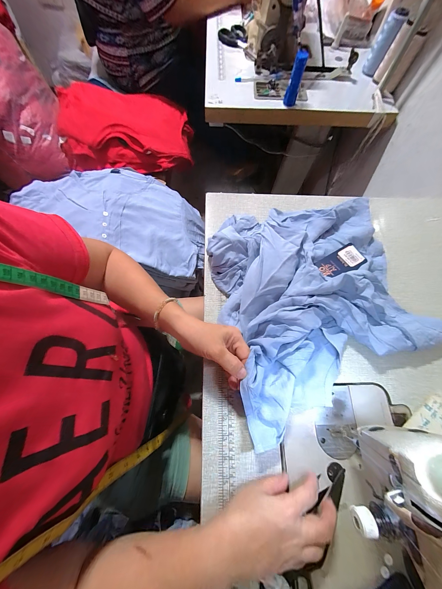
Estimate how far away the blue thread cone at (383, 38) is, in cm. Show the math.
Opposite edges: (404, 7), (363, 74)
Real span ≈ 21.6 cm
Span in the image = √((404 - 363)² + (74 - 7)²) = 79 px
Focal length ≈ 210 px
Depth = focal length · real span / span in the image = 210 · 21.6 / 79 = 57.4 cm
